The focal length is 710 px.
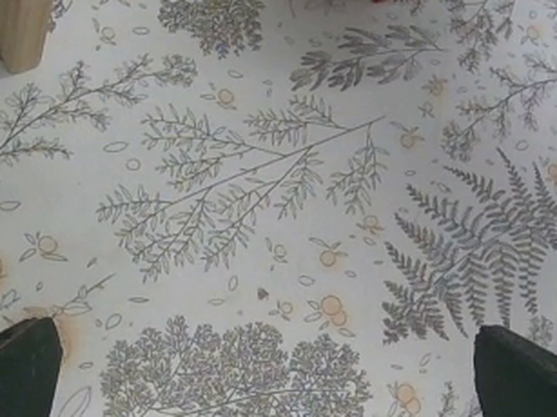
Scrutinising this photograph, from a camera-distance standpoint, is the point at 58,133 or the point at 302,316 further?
the point at 302,316

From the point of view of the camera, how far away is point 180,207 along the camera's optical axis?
33.8cm

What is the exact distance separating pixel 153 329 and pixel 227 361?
0.04 meters

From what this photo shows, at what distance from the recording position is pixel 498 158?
0.42m

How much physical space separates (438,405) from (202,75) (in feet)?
0.68

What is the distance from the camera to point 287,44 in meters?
0.39

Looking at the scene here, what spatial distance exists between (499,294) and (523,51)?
0.16 meters

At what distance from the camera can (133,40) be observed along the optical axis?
1.153 feet

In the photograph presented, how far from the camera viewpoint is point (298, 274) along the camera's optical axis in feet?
1.16

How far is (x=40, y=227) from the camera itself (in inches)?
12.17

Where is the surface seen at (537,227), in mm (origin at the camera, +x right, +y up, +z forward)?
(154, -12, 423)

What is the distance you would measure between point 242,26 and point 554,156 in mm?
210

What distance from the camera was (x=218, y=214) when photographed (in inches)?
13.55

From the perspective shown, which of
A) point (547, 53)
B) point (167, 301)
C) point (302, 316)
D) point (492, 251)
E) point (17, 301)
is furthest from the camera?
point (547, 53)

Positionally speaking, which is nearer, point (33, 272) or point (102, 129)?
point (33, 272)

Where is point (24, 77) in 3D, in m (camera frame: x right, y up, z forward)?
(-0.115, 0.060, 0.326)

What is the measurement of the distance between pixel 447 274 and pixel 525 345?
26.5 cm

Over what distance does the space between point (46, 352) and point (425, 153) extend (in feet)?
1.01

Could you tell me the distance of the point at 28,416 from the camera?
125mm

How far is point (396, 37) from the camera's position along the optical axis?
0.42m

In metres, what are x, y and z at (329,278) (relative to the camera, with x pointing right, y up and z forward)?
(0.026, -0.035, 0.359)

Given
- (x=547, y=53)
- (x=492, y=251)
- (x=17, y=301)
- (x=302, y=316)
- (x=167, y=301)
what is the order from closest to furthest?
(x=17, y=301)
(x=167, y=301)
(x=302, y=316)
(x=492, y=251)
(x=547, y=53)

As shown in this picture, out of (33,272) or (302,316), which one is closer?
(33,272)
